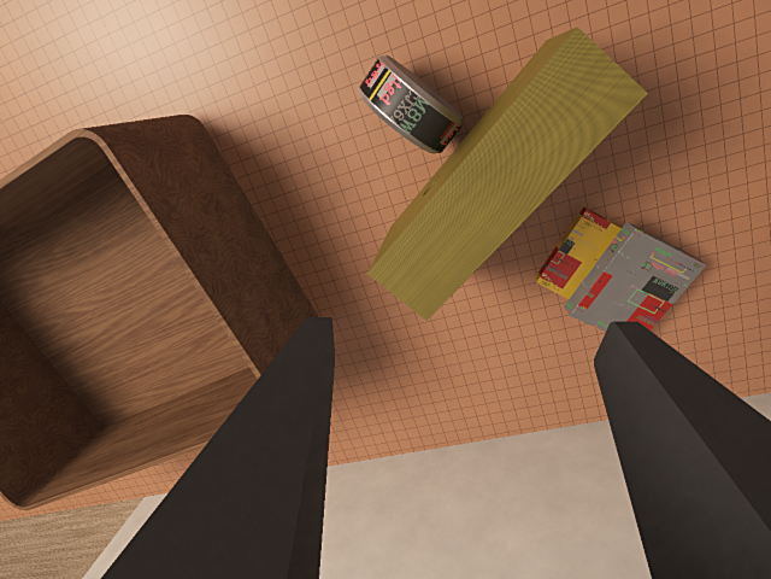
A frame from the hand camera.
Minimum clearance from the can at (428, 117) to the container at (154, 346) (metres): 0.16 m
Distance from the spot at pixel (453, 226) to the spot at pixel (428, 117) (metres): 0.09 m
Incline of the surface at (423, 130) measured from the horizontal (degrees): 28 degrees
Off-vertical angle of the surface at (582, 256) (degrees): 90 degrees
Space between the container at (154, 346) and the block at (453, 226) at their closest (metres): 0.12 m
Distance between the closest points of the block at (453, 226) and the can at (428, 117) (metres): 0.01 m
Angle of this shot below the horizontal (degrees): 65 degrees
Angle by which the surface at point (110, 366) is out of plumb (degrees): 90 degrees
